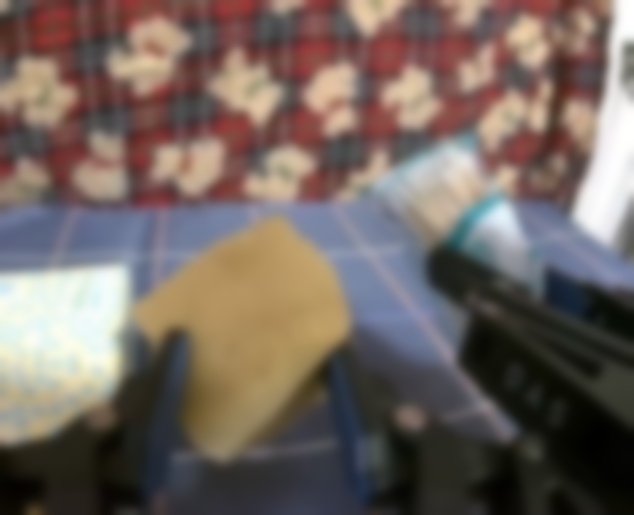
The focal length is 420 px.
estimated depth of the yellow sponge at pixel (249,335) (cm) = 10.7
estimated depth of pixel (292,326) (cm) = 10.7
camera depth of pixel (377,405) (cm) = 8.4
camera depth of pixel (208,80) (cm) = 34.5
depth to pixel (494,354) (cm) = 9.5
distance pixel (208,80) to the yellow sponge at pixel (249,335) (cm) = 31.1
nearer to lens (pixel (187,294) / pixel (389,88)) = pixel (187,294)
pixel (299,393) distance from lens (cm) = 10.4
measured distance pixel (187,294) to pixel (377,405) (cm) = 6.4
